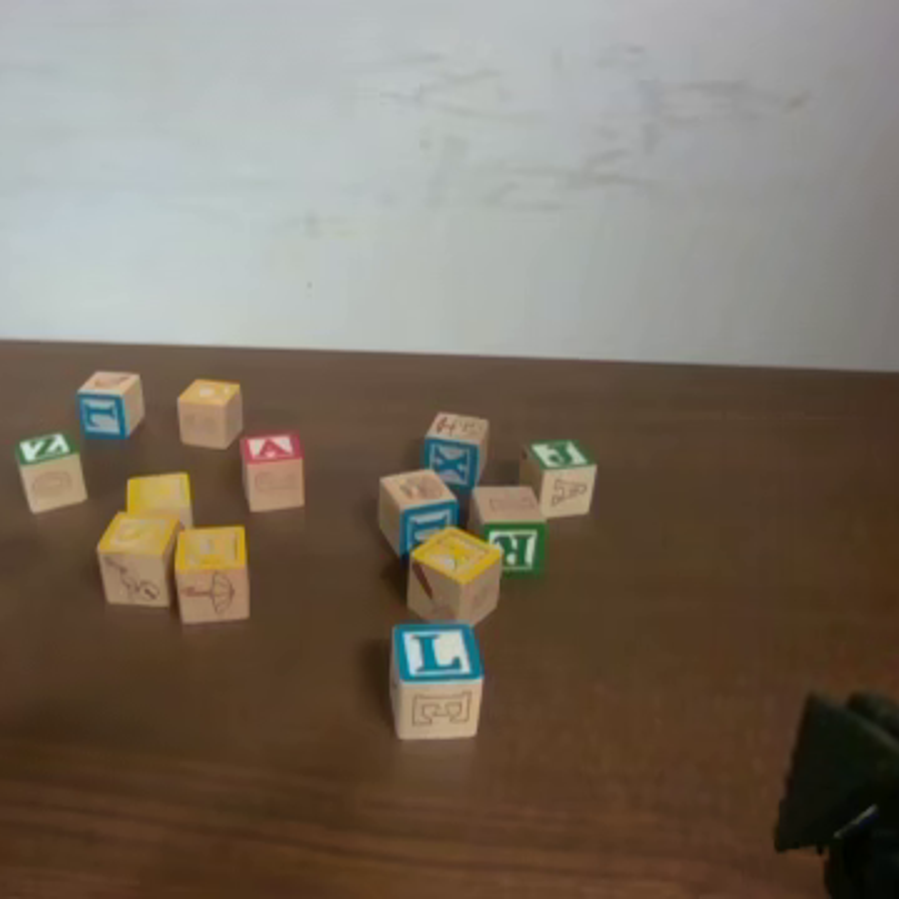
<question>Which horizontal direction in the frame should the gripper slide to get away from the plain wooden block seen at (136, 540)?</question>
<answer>right</answer>
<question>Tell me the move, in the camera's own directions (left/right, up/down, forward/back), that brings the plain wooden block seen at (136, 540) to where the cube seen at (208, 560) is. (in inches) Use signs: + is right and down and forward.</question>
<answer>+1.4, +0.3, -0.5</answer>
